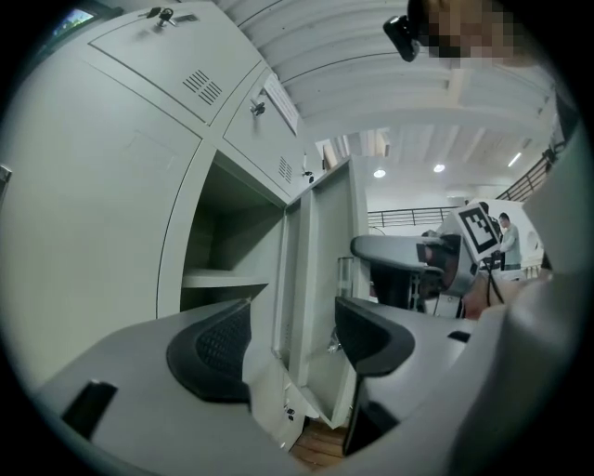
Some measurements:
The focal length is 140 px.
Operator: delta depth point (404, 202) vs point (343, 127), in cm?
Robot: ~397.9 cm
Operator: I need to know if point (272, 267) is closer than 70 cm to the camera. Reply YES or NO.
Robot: YES
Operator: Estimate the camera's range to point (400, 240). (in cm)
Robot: ~11.8 cm
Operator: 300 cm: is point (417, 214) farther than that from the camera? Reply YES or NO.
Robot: YES
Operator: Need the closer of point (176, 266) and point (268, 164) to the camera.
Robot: Point (176, 266)
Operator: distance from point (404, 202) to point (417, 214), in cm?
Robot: ~78.0 cm
